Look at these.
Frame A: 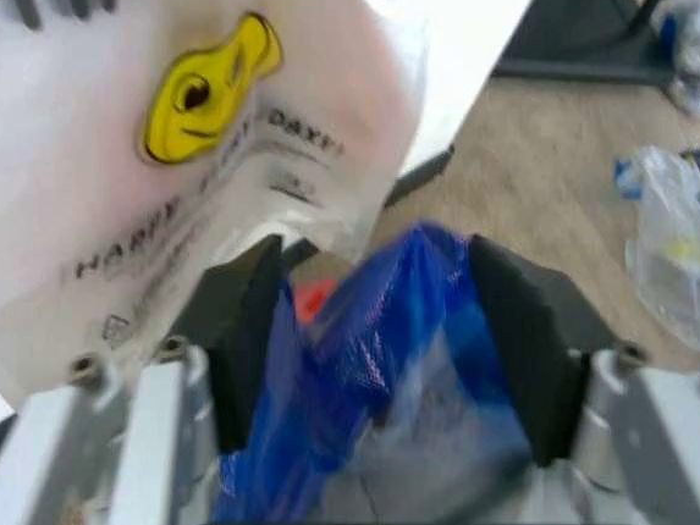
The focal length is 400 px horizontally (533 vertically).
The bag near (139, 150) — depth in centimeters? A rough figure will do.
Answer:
22 cm
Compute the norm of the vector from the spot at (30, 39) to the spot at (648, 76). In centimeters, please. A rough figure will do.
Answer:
138 cm
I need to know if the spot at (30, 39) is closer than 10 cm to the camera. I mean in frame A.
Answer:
No
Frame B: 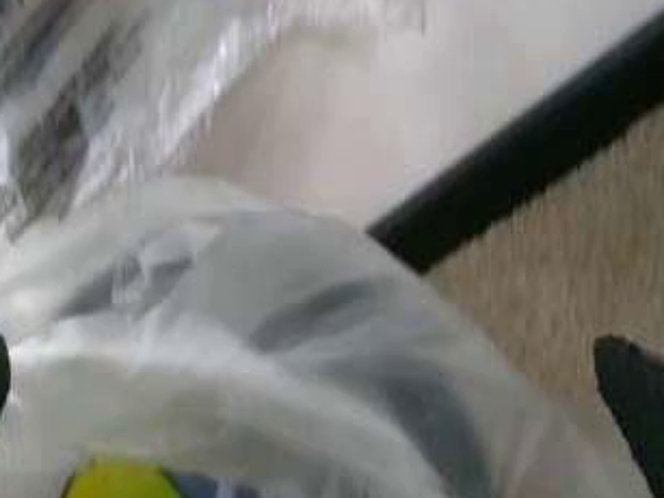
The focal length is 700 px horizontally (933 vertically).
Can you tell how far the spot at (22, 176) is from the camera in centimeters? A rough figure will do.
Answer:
37 cm
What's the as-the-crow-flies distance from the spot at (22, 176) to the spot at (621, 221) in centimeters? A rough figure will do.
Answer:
36 cm
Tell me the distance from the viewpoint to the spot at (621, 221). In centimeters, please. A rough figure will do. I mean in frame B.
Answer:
46 cm
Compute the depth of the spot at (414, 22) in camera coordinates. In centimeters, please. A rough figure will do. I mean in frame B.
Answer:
33 cm
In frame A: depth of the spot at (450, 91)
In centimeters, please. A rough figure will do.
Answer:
58 cm
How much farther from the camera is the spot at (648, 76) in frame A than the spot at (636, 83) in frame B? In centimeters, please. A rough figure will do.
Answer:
62 cm
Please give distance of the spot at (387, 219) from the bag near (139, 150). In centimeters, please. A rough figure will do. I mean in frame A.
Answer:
53 cm
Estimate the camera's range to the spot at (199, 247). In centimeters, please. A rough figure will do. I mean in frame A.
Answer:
36 cm
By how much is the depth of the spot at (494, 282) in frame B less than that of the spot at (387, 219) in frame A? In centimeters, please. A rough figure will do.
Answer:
23 cm
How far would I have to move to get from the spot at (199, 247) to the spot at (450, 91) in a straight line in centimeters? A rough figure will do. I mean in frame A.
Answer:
40 cm
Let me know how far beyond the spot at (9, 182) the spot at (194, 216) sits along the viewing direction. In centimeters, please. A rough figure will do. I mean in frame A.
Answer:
13 cm
